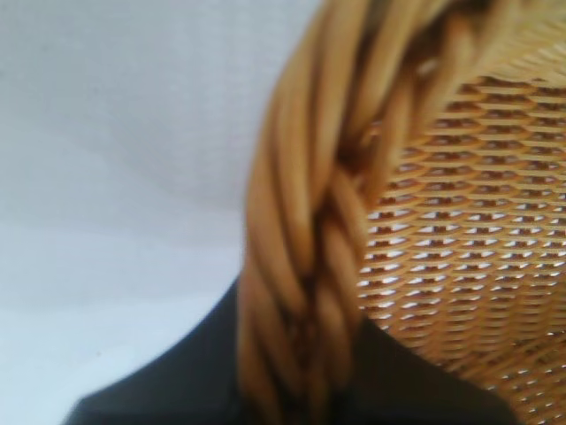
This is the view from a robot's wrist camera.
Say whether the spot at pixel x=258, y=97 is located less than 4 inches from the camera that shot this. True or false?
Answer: False
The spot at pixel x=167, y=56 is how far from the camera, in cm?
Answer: 18.4
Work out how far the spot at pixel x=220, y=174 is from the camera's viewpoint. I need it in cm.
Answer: 20.9
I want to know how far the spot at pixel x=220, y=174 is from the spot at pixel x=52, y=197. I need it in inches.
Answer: 2.8
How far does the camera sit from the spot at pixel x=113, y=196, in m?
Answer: 0.200
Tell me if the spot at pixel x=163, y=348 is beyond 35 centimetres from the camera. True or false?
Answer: False
